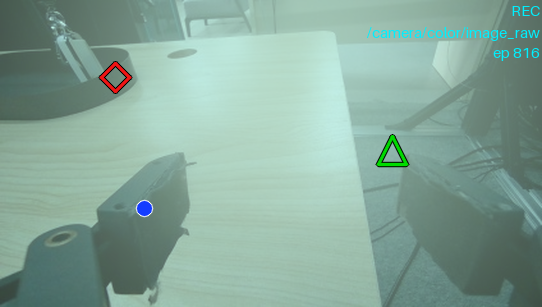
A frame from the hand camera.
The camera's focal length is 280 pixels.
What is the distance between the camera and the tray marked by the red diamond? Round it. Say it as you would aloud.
Thirty-two centimetres
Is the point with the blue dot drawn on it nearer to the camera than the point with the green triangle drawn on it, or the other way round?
The point with the blue dot drawn on it
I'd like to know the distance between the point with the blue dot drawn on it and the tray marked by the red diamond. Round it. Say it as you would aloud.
Thirty-one centimetres
